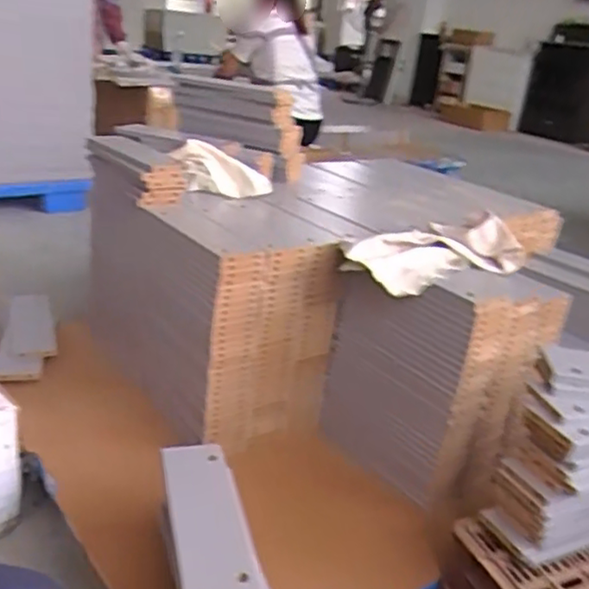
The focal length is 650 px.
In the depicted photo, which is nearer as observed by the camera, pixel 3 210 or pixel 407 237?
pixel 407 237

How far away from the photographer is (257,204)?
1.210 meters

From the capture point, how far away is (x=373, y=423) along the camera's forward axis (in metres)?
1.094

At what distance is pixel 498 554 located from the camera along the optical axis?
0.833m

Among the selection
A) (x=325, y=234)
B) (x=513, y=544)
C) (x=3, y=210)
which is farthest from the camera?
(x=3, y=210)

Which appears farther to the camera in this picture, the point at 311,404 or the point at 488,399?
the point at 311,404

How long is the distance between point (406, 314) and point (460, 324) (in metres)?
0.082

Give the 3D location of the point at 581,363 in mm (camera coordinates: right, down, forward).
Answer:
(369, 88, 840)

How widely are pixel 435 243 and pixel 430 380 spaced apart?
8.60 inches

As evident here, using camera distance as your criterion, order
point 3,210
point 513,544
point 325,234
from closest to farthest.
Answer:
point 513,544
point 325,234
point 3,210

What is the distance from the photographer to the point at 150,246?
1174mm

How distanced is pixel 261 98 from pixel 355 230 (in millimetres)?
341

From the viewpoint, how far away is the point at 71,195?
2.439 meters

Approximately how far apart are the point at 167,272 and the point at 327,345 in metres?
0.302

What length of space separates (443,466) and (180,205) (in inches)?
25.04

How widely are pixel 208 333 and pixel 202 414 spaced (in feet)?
0.474

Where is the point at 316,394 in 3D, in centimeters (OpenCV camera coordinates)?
(3.9, 17.6, 115.7)

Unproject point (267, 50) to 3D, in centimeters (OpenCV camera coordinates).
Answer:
(-10.0, -90.1, 237.4)

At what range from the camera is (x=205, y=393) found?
40.78 inches

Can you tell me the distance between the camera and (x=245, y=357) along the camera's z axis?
3.417 ft

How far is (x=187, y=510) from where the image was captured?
0.820 metres

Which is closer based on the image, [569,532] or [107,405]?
[569,532]

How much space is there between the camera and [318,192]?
1362 millimetres
